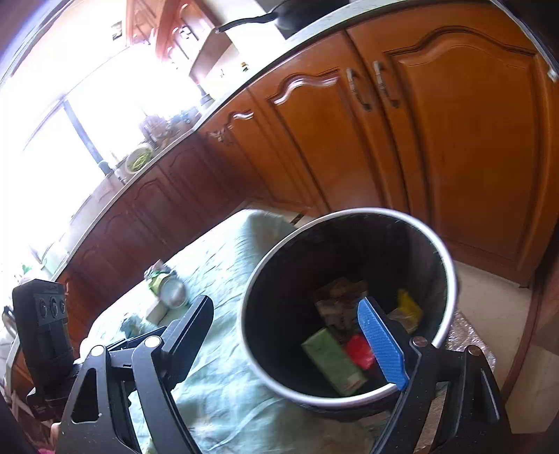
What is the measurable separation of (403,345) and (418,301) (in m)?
0.182

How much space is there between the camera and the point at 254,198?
4.889 feet

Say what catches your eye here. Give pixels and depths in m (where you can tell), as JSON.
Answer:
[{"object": "green carton", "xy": [332, 360]}, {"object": "red wrapper", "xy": [360, 351], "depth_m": 0.200}]

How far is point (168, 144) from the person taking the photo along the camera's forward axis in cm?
152.3

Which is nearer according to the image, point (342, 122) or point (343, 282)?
point (343, 282)

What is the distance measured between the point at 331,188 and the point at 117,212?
1398mm

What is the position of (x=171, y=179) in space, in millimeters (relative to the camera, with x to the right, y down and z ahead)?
(-797, -428, 1338)

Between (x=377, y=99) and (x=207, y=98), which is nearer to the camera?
(x=377, y=99)

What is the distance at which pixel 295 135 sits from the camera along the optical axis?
0.677 metres

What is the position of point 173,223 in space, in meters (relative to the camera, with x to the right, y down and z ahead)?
(-0.811, -0.120, 1.430)

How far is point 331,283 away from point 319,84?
0.481 meters

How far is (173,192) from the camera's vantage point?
4.497 feet

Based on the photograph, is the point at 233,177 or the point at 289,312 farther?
the point at 233,177

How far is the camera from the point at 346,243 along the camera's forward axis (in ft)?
0.839

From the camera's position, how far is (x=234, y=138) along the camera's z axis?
3.258 ft

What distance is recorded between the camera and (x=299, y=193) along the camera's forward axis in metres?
0.985

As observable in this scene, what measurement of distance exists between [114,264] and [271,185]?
128.3 cm

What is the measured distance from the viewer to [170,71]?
52.63 inches
